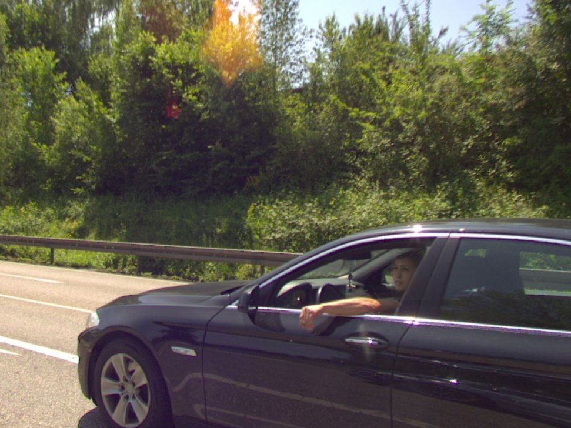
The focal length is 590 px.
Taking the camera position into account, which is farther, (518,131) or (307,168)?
(307,168)

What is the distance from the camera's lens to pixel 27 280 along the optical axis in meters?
12.2

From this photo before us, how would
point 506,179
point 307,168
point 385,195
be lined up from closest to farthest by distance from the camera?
point 506,179 → point 385,195 → point 307,168

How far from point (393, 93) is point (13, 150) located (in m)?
18.7

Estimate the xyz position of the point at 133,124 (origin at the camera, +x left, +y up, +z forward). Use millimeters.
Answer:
(5198, 2992, 19486)

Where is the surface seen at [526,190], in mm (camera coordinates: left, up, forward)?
(-5217, 526, 14194)

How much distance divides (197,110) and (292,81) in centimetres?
296

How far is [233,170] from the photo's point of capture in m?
18.1

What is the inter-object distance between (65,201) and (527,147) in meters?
16.3

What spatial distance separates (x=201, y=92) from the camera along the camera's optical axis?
1919cm

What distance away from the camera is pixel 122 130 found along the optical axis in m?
23.9

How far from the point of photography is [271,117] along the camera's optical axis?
1911 cm

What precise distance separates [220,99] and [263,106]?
1686 mm

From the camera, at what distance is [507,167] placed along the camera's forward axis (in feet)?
47.2

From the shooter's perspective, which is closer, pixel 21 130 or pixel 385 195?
pixel 385 195

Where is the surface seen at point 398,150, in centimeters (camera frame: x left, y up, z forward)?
(-296, 168, 1661)

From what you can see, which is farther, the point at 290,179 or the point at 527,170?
the point at 290,179

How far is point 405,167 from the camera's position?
16083 mm

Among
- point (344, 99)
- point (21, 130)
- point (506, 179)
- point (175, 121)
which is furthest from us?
point (21, 130)

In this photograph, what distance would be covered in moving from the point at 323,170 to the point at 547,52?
6.52m

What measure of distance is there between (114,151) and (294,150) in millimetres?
7126

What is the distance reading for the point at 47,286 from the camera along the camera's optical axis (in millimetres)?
11214

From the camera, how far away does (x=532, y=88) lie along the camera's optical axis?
13.5 m
